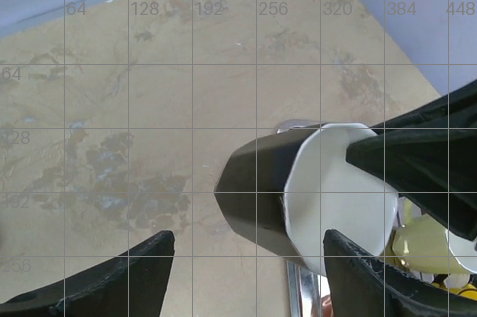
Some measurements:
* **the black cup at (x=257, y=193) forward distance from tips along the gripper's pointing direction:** 0.028 m
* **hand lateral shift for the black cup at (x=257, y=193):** 0.004 m right
